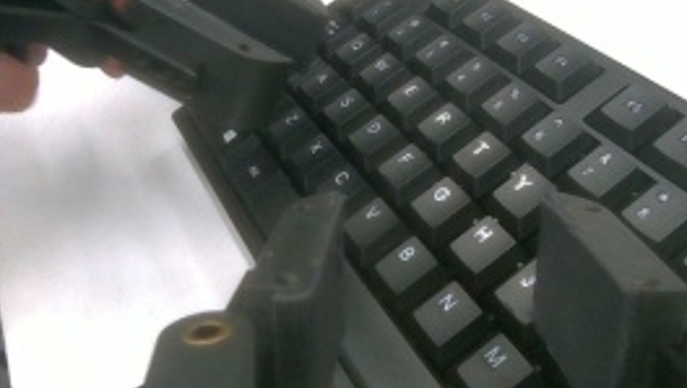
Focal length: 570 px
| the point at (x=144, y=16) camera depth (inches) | 5.4 |
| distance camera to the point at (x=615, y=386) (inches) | 2.8 |
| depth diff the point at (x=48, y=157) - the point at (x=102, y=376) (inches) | 3.3 |
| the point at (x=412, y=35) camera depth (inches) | 8.2 |
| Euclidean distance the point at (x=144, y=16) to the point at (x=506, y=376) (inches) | 4.7 |
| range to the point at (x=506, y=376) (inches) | 5.0 |
